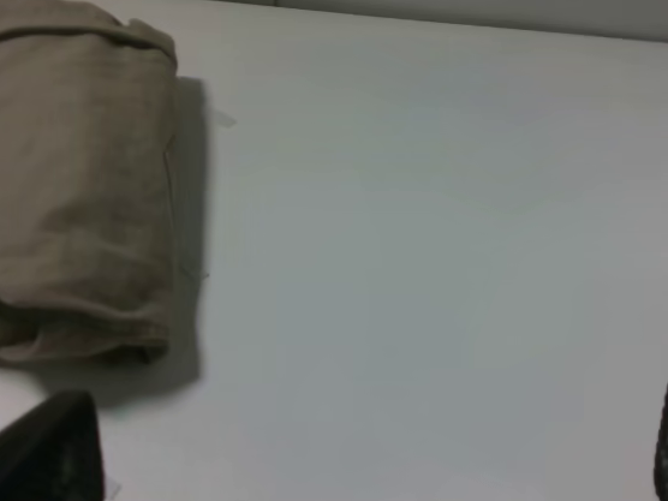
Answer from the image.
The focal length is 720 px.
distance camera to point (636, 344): 17 inches
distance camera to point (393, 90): 23 inches
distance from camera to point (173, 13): 26 inches
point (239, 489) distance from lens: 15 inches
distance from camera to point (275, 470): 15 inches
